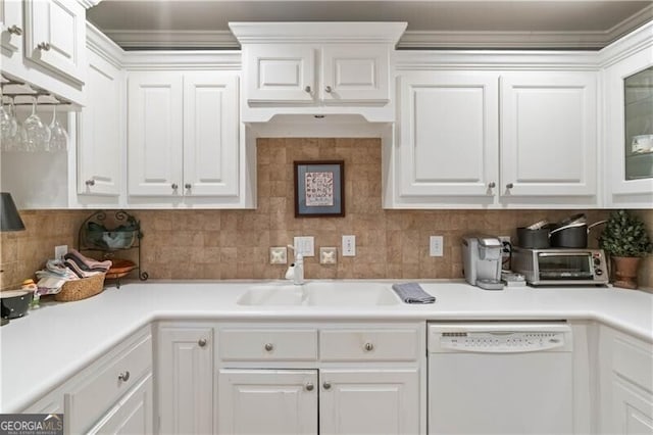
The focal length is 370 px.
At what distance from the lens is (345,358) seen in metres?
1.68

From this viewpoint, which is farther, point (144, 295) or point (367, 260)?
point (367, 260)

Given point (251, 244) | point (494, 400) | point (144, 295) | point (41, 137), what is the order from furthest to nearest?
point (251, 244) > point (144, 295) > point (494, 400) > point (41, 137)

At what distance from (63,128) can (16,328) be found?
83cm

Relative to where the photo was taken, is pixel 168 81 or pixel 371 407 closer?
pixel 371 407

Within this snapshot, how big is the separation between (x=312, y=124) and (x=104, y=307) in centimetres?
146

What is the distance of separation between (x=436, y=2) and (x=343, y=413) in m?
2.13

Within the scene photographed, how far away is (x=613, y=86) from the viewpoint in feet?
6.47

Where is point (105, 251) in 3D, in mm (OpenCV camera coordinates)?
(-1345, 208, 2279)

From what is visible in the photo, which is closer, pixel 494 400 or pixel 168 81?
pixel 494 400

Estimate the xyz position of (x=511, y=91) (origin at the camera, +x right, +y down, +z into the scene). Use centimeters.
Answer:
(100, -68, 202)

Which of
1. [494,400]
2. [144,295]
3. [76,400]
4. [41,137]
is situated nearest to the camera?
[76,400]

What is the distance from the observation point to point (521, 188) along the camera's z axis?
2020 mm

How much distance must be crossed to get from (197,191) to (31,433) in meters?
1.25

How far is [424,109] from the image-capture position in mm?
2006

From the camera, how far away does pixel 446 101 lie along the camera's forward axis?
6.58 feet

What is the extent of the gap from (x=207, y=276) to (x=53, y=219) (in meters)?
0.87

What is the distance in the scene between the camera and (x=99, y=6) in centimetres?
207

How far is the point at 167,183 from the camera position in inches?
80.1

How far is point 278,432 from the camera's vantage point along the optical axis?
1.68m

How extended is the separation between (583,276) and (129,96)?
2.69 metres

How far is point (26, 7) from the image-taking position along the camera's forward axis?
1247 millimetres

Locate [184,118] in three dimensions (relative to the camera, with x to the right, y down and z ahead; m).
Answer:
(-0.77, -0.53, 2.02)
